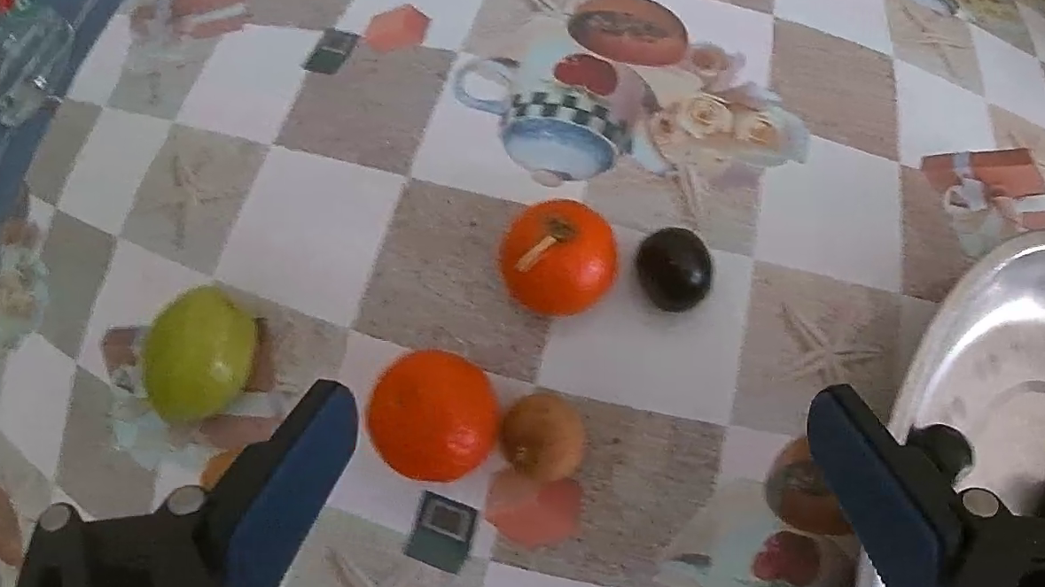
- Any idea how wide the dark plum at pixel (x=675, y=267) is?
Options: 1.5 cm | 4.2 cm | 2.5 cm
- 2.5 cm
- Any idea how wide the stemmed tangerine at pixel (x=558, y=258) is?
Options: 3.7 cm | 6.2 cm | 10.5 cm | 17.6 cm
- 3.7 cm
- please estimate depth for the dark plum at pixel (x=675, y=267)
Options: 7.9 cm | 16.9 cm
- 16.9 cm
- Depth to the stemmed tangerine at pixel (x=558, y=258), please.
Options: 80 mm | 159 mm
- 159 mm
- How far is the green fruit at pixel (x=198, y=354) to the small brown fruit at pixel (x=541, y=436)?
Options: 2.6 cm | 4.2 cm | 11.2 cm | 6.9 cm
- 11.2 cm
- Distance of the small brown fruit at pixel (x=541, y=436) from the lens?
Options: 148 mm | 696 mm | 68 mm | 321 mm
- 148 mm
